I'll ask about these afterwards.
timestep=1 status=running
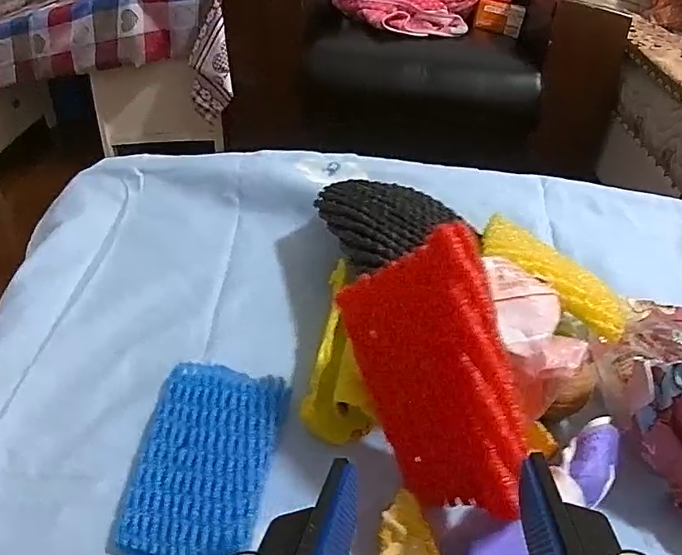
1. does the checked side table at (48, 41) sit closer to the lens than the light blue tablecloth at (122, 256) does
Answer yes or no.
no
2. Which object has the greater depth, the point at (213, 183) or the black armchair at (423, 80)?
black armchair at (423, 80)
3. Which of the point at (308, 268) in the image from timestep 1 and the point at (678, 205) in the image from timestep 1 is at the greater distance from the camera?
point at (678, 205) in the image from timestep 1
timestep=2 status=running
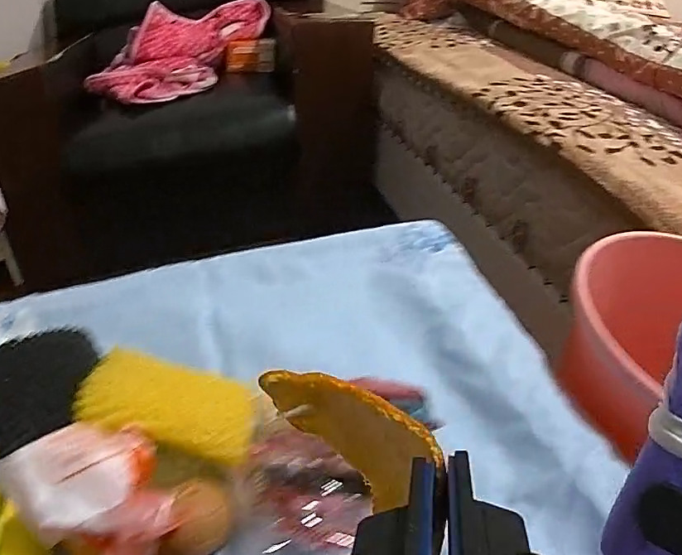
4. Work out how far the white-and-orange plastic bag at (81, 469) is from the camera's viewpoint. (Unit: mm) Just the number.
161
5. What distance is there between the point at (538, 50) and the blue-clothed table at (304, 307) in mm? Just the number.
922
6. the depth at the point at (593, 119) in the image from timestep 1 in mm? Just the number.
1070
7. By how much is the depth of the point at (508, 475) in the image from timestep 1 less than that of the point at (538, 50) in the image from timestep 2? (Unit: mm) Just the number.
818
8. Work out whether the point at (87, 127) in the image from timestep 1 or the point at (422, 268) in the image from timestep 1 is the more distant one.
point at (87, 127) in the image from timestep 1
